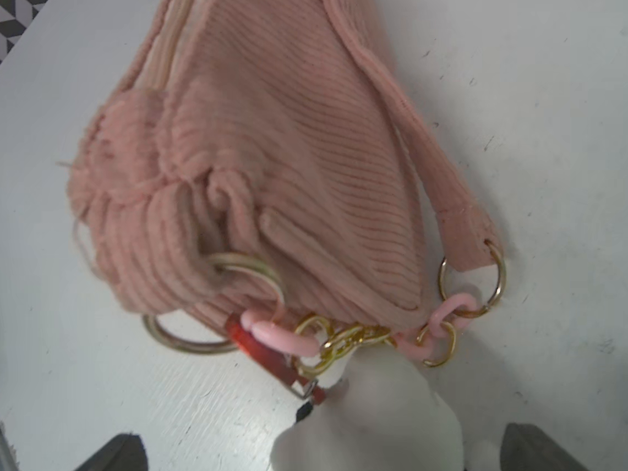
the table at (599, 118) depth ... 17.5 centimetres
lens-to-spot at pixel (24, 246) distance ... 28.4 centimetres
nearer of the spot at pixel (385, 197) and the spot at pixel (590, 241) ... the spot at pixel (385, 197)
